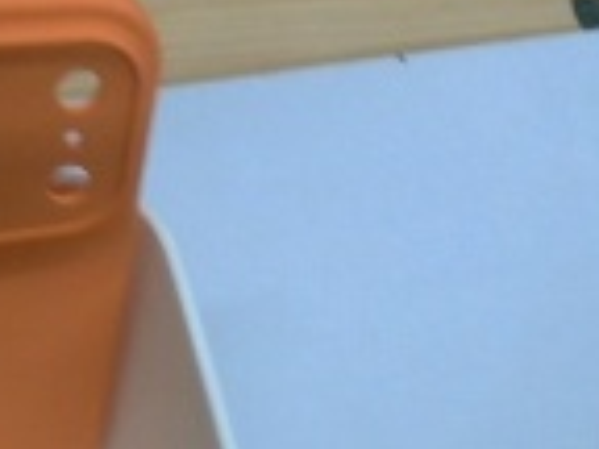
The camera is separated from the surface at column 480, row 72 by 38cm.
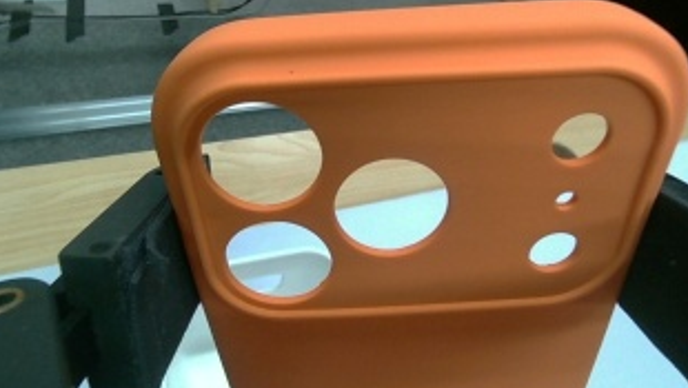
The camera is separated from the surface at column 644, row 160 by 7cm.
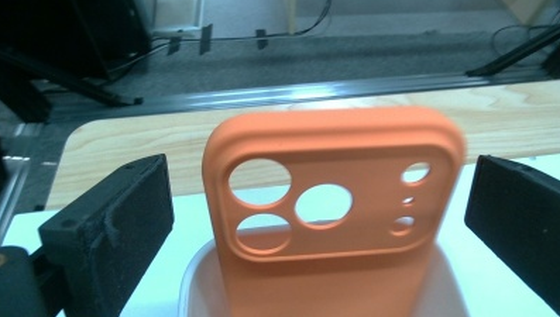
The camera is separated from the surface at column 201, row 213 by 23cm.
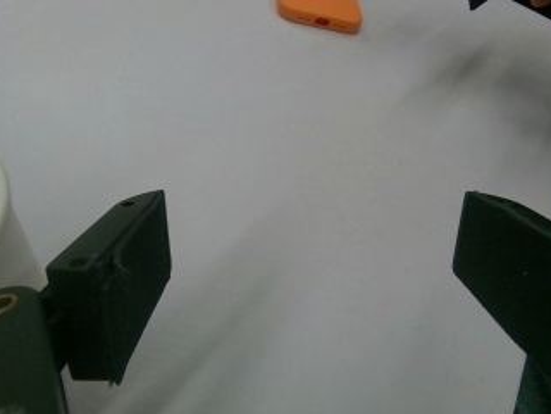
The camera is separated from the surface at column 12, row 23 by 24cm.
